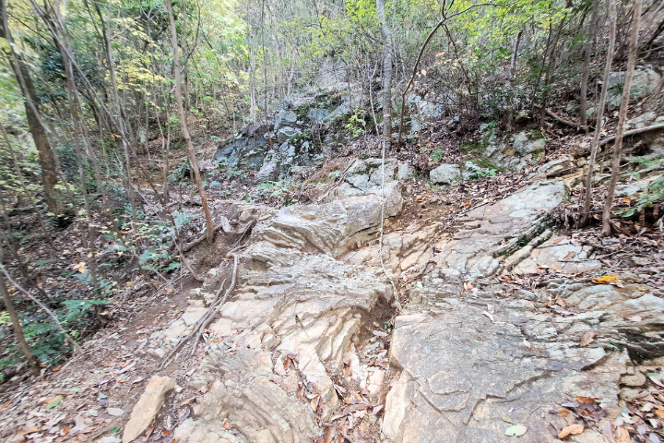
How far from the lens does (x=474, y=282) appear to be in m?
3.81

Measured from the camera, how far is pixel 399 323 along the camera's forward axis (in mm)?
3568

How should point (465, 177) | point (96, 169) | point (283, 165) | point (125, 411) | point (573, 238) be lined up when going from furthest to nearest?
point (283, 165) → point (465, 177) → point (96, 169) → point (573, 238) → point (125, 411)

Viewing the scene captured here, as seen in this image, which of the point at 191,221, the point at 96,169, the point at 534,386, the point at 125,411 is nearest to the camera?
the point at 534,386

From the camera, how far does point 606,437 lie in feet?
5.99

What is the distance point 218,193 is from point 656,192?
1203 centimetres

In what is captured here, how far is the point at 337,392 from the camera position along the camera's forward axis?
3.06 metres

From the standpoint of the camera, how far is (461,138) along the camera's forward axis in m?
7.98

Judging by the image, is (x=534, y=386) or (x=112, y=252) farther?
(x=112, y=252)

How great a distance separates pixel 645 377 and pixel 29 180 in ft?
48.7

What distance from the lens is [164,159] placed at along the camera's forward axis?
8320mm

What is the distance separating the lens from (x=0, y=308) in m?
6.02

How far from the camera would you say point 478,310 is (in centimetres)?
334

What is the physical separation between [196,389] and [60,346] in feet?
11.8

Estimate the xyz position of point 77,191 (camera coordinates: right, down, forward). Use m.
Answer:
(-8.59, -1.01, 8.70)

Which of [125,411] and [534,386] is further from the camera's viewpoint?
[125,411]

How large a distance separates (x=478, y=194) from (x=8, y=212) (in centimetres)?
1396

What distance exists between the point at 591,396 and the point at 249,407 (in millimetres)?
3118

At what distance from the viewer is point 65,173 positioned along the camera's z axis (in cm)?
874

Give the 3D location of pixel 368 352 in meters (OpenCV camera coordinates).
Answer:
(0.51, 1.84, 3.63)

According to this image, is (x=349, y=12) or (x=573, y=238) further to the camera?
(x=349, y=12)

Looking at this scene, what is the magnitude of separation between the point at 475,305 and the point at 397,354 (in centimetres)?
127

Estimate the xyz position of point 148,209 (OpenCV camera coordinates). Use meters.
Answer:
(-6.63, -0.45, 9.35)
